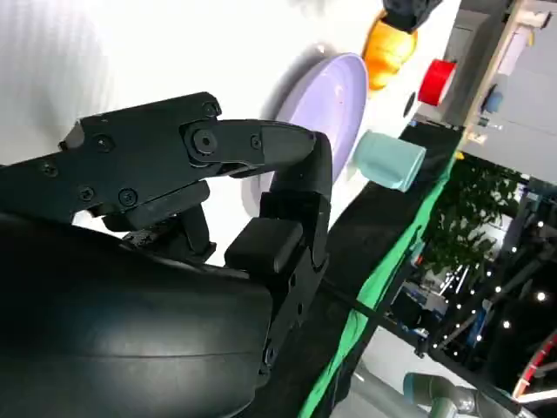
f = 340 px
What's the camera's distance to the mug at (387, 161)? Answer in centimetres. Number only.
52.8
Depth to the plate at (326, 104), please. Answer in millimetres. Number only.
378
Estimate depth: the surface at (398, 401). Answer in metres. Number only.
1.567
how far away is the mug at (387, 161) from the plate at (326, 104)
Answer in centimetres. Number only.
19.3
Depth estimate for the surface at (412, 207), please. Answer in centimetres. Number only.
103.8
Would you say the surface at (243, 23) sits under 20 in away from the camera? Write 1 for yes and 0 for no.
1
